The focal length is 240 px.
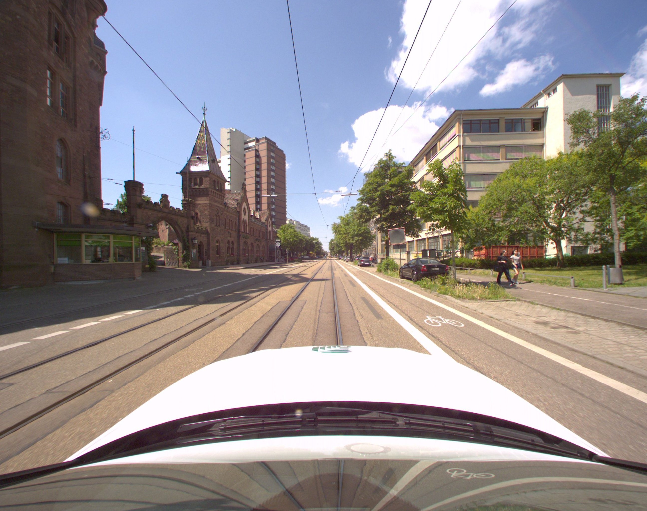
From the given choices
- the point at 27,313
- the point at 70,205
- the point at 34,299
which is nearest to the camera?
the point at 27,313

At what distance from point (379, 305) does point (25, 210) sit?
17.1 meters

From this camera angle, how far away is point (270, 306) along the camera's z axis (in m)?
7.44

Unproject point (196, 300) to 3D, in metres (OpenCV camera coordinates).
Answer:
(-4.78, 1.65, 8.81)

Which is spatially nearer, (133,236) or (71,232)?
(71,232)

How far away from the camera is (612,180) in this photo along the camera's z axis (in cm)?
1071

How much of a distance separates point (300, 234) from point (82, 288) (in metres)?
55.6

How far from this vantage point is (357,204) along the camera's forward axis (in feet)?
78.0

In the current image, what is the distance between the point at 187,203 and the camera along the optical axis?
1043 inches

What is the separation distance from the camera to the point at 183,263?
25.7 meters

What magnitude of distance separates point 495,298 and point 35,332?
1245cm

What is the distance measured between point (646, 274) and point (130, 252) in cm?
2982

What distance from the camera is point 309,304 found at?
7.58 m

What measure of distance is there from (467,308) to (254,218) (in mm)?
45243

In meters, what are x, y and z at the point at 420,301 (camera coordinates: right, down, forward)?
(3.05, 1.56, 8.01)

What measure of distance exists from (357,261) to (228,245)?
20.2 meters

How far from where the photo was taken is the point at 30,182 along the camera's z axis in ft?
39.0

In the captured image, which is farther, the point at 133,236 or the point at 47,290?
the point at 133,236

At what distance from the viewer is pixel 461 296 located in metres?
8.56

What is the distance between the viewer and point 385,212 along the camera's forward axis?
66.3ft

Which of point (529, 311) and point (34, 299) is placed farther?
point (34, 299)

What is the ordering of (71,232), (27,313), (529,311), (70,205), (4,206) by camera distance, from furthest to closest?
(70,205), (71,232), (4,206), (27,313), (529,311)

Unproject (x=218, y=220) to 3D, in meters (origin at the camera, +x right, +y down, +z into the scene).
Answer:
(-14.55, -4.44, 32.27)
